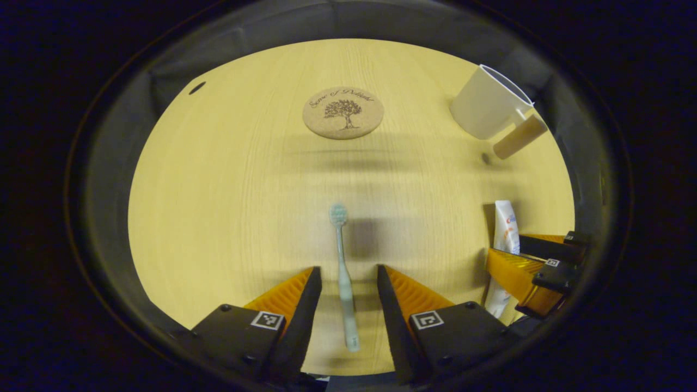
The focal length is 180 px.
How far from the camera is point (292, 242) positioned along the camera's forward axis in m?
0.15

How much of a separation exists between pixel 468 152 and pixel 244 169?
10.40 inches

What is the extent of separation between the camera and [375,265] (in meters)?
0.15

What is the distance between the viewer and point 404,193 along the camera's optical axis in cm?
16.0

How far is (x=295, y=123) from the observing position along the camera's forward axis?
0.583ft

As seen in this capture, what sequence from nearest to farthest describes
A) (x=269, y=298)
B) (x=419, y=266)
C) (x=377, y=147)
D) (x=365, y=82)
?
(x=269, y=298) < (x=419, y=266) < (x=377, y=147) < (x=365, y=82)

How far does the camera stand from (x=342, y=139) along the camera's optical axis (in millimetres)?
172

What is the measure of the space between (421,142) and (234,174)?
0.698 feet

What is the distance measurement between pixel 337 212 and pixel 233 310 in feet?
0.40

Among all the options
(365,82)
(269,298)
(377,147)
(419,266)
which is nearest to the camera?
(269,298)

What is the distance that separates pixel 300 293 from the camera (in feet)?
0.34

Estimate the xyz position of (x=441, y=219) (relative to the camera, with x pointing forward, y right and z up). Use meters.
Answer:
(0.155, 0.092, -0.021)

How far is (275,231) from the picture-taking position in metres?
0.15

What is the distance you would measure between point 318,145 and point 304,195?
6.1cm

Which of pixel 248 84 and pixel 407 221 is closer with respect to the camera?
pixel 407 221

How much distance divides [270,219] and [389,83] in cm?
25.4

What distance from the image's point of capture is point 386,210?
0.16 meters

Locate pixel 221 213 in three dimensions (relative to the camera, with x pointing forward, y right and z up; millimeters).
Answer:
(155, -140, -16)

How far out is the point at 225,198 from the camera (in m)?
0.16

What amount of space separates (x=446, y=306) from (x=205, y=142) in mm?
332

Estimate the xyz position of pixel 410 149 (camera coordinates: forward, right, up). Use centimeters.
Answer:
(17.0, 6.5, 6.1)

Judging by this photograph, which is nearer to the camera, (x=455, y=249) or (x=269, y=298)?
(x=269, y=298)

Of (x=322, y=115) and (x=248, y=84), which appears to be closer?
(x=322, y=115)
